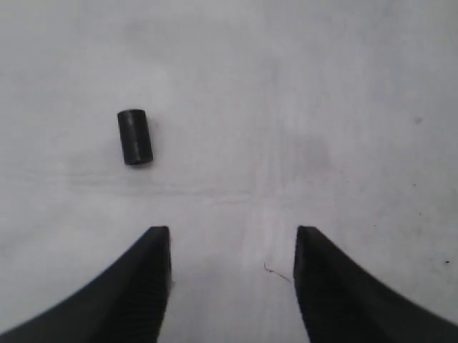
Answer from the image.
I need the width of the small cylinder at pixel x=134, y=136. 1.8 centimeters
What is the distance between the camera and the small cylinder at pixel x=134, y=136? 22.6 centimeters
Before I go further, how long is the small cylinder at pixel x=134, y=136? 3.6 centimeters
